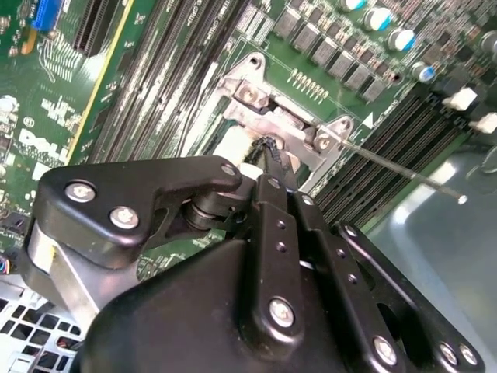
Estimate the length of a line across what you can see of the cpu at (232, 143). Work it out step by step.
True span: about 1.5 cm
Edges: (223, 138), (248, 152)
Span in the image = sqrt((248 - 223)^2 + (152 - 138)^2) = 29 px
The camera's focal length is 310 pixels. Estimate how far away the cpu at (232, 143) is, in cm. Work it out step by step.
Distance = focal length * true span / span in the image = 310 * 1.5 / 29 = 16.0 cm
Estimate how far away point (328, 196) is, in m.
0.182
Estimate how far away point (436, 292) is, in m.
0.146
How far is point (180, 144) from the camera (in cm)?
16.4
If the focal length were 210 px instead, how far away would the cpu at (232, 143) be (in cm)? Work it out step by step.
Distance = focal length * true span / span in the image = 210 * 1.5 / 29 = 10.9 cm
